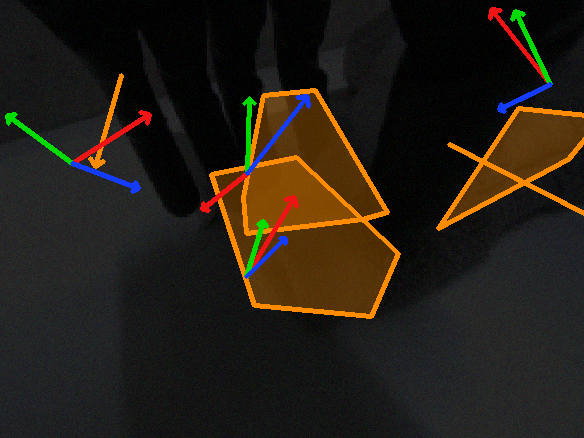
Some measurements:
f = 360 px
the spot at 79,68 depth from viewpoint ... 53.6 cm.
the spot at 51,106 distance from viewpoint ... 53.7 cm.
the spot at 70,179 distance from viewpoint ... 34.5 cm.
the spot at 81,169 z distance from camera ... 36.4 cm.
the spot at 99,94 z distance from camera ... 56.1 cm.
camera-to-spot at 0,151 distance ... 48.6 cm.
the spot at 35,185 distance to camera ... 34.8 cm.
